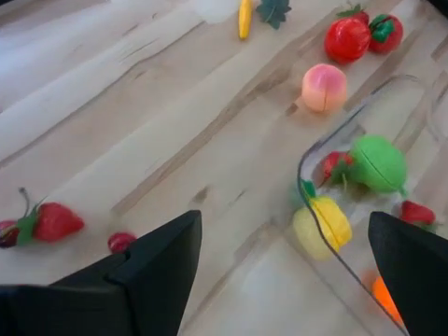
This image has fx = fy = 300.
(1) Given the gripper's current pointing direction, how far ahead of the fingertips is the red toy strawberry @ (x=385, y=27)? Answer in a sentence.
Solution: Projected onto the approach axis, the distance from the fingertips to the red toy strawberry @ (x=385, y=27) comes to 0.326 m.
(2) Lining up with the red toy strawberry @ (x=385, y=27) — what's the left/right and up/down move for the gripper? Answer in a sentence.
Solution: The sideways and vertical offset from the gripper's axis to the red toy strawberry @ (x=385, y=27) is 0.150 m to the right and 0.097 m up.
